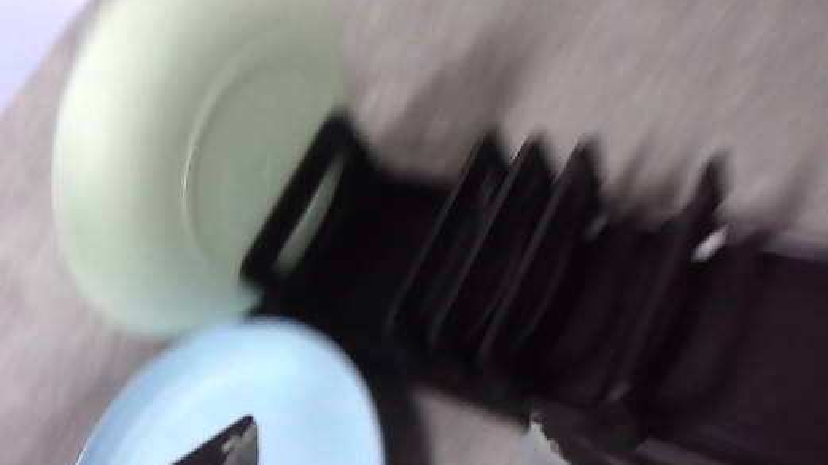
**Question:** Give me the range from the camera to the pale blue plate at (277, 370). (Unit: centimetres) Return JSON.
**Answer:** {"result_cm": 40.2}

**Question:** Lateral shift needed to align the end effector with the pale blue plate at (277, 370) in centimetres? Return JSON. Count right as positive.
**Answer:** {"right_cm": -6.5}

